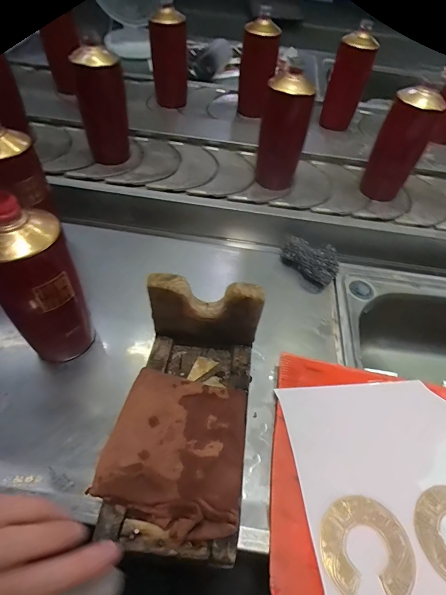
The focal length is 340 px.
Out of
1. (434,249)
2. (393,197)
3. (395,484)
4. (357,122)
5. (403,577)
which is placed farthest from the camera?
(357,122)

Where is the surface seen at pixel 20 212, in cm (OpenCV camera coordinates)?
(-17.6, -7.4, 29.8)

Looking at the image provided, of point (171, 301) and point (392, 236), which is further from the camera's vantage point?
point (392, 236)

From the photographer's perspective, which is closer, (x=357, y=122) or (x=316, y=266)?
(x=316, y=266)

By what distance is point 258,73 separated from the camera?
78.4 centimetres

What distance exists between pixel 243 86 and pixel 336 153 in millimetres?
289

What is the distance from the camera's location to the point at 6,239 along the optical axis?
292 millimetres

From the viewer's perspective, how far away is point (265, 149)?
61.4 cm

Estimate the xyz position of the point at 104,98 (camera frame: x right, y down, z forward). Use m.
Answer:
(-0.210, -0.353, 0.608)

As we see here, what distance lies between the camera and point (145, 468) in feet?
1.000

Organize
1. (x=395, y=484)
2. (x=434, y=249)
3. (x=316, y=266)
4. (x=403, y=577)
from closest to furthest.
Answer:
(x=403, y=577) < (x=395, y=484) < (x=316, y=266) < (x=434, y=249)

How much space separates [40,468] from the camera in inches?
13.29

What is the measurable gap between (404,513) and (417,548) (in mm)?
28

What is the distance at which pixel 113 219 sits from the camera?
0.629 metres

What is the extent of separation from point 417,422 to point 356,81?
732mm

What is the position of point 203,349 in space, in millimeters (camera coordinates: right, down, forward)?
(-24, 63, 421)

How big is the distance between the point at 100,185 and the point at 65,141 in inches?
7.41

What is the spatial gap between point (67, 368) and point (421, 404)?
425 millimetres

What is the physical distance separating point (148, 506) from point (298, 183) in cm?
59.4

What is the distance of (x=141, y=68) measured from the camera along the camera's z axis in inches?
38.17

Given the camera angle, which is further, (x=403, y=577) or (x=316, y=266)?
(x=316, y=266)

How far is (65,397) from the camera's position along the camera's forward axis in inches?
15.38

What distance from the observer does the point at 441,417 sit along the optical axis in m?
0.398
